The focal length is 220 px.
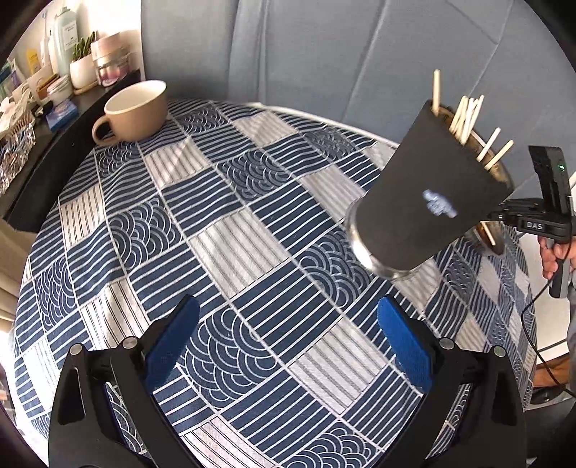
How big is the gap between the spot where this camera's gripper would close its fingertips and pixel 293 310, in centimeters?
7.2

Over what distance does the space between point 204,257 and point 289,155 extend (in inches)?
7.10

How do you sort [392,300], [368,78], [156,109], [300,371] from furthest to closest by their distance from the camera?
[368,78] > [156,109] > [300,371] > [392,300]

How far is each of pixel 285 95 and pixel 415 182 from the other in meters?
0.282

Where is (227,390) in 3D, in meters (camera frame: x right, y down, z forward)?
(-0.049, 0.129, 0.147)

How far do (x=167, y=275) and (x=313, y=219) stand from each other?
0.535 feet

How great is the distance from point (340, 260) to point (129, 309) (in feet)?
0.710

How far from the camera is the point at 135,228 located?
0.197 meters

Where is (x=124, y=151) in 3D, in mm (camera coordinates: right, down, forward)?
(-237, -123, 243)

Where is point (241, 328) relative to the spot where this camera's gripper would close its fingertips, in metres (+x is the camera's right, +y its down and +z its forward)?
(-0.039, 0.045, 0.046)

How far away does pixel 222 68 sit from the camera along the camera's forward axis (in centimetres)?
28.1

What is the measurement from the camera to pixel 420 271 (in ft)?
0.806

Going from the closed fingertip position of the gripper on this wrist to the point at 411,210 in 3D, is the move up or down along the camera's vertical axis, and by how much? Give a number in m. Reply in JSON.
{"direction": "up", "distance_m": 0.055}

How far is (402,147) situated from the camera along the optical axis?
164mm

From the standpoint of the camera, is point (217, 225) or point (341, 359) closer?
point (341, 359)

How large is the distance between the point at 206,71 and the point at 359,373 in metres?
0.473

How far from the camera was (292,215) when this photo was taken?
9.64 inches

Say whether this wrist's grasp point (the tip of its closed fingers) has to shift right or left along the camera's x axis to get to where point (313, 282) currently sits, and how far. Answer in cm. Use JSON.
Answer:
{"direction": "right", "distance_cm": 2.6}

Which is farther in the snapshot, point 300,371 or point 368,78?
point 368,78

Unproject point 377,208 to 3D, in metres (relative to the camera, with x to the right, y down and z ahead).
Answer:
(0.088, -0.026, 0.203)

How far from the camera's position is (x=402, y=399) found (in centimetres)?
16.2

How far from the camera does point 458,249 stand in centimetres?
28.5

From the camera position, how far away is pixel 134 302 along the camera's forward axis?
16.3cm

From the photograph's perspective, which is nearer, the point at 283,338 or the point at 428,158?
the point at 428,158

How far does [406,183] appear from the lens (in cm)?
16.0

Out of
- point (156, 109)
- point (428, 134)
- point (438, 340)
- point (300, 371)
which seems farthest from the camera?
point (156, 109)

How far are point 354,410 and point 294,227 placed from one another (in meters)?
0.199
